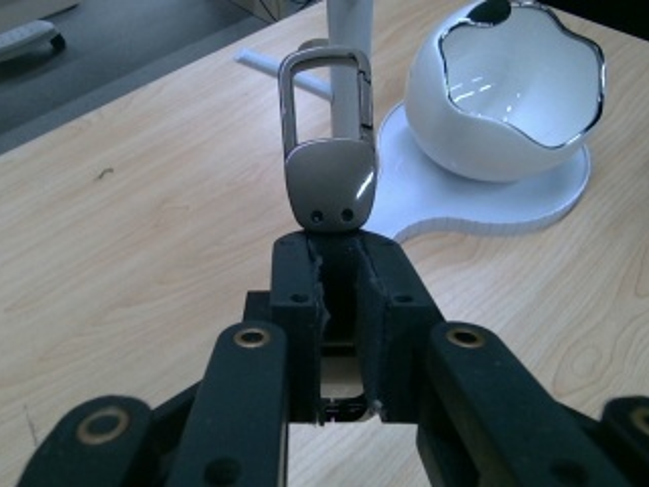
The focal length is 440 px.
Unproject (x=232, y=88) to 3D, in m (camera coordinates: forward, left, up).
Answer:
(0.459, 0.098, 0.164)

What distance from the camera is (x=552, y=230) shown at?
34.2cm

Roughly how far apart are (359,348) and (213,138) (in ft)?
1.163

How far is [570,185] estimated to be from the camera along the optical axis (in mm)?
350

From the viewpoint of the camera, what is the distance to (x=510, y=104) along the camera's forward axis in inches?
14.78

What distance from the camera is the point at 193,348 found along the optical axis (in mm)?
289

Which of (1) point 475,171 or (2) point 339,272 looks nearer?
(2) point 339,272

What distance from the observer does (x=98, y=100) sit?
145.4 centimetres

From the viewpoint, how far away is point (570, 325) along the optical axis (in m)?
0.297

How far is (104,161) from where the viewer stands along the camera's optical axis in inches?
15.67

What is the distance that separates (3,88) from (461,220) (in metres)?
1.831

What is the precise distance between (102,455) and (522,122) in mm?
393

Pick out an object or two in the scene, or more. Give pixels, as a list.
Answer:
- keyring [327, 153]

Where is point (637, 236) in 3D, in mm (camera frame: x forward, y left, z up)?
(338, -227, 5)

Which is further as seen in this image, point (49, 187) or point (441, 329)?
point (49, 187)

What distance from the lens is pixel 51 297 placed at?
313mm

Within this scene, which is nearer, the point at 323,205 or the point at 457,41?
the point at 323,205

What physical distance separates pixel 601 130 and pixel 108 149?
0.450 metres
